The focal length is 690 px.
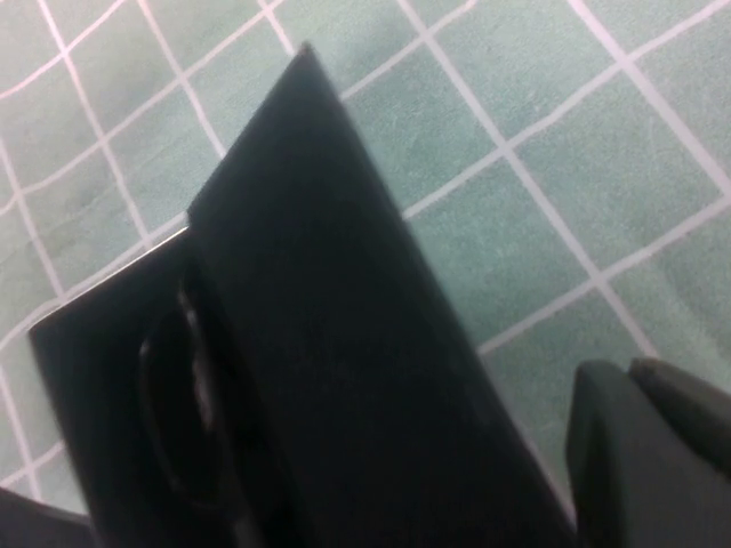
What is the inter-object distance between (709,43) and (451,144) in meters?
0.08

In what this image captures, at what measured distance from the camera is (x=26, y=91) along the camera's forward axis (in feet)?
0.94

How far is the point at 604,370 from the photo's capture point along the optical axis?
0.363 ft

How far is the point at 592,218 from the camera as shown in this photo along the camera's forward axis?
7.99 inches

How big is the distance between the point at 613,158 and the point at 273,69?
0.393 feet

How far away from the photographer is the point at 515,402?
199 millimetres

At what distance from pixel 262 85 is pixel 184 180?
44mm

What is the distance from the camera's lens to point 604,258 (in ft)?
0.65

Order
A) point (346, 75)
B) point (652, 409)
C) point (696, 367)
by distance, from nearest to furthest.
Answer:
point (652, 409), point (696, 367), point (346, 75)

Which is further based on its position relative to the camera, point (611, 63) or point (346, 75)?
point (346, 75)

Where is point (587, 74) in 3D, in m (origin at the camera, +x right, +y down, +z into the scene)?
(0.068, -0.065, 0.211)

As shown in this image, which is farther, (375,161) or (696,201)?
(375,161)

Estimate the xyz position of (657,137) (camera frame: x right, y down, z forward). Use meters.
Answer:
(0.085, -0.044, 0.202)

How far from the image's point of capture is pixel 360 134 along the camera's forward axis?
23.1cm

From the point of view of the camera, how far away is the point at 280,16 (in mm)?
250

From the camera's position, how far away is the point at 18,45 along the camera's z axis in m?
0.29

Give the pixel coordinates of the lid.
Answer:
(332,321)

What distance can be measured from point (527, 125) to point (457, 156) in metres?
0.02
